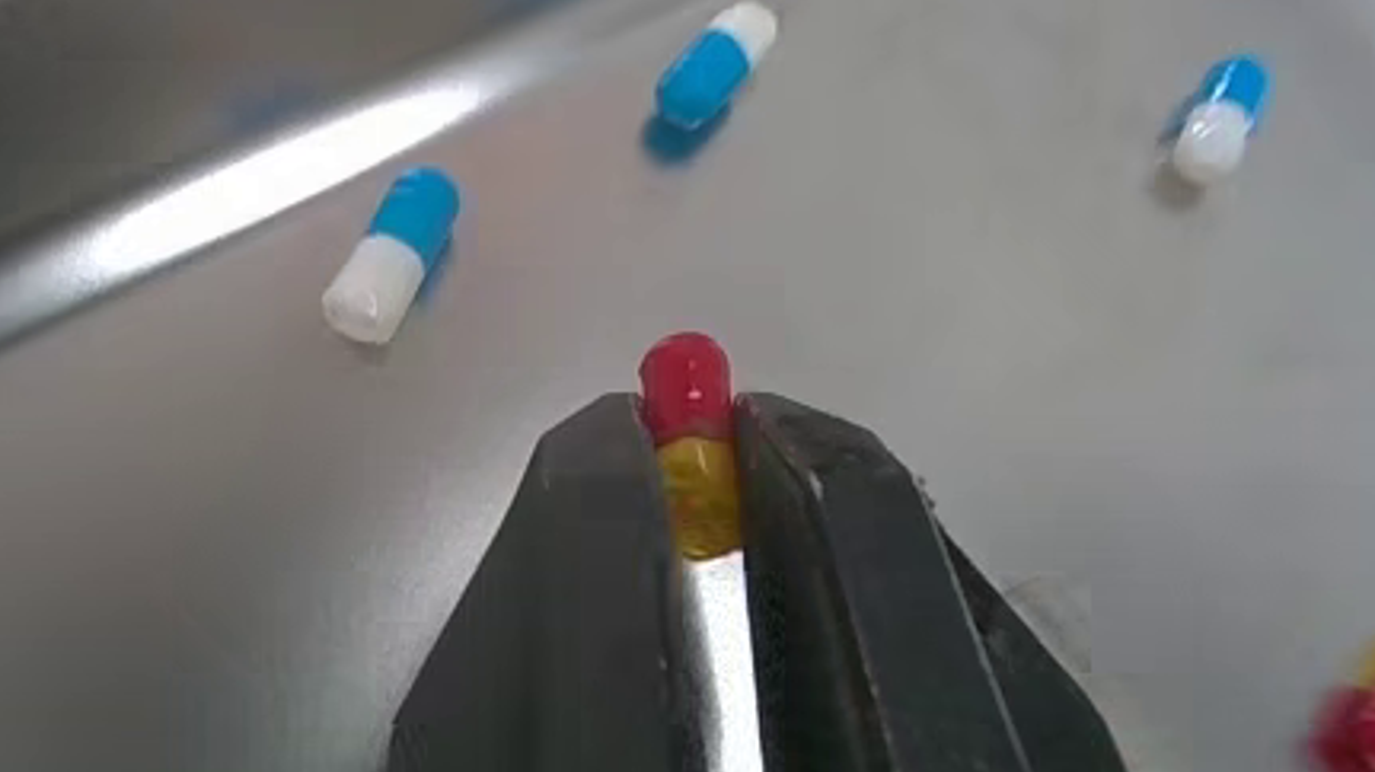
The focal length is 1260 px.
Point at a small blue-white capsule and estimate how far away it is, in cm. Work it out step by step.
Position in the image: (371, 298)
Endpoints: (345, 336), (446, 173)
Apparent size = √((446 − 345)² + (336 − 173)²) = 192 px
True size ≈ 2.0 cm
Depth = focal length × true size / apparent size = 1260 × 2.0 / 192 = 13.1 cm
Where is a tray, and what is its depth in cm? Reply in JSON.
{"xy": [87, 658], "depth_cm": 10.7}
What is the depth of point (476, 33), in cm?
13.9
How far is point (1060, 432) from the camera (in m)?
0.135
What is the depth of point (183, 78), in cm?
11.9
